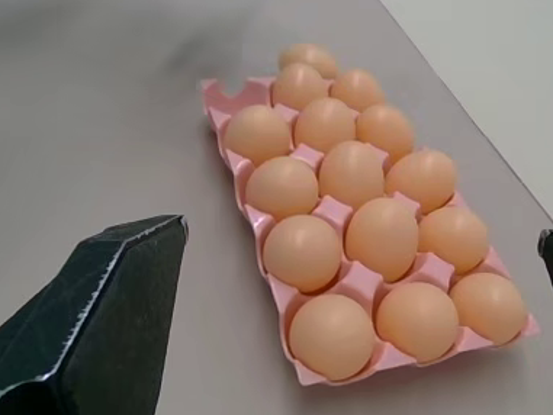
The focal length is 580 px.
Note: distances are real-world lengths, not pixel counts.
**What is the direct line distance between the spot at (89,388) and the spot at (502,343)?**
25.8 centimetres.

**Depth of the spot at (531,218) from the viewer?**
38.8 centimetres.

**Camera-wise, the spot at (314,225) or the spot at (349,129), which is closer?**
The spot at (314,225).

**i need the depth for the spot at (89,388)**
6.4 centimetres.

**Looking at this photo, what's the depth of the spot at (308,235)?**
27.9 centimetres.

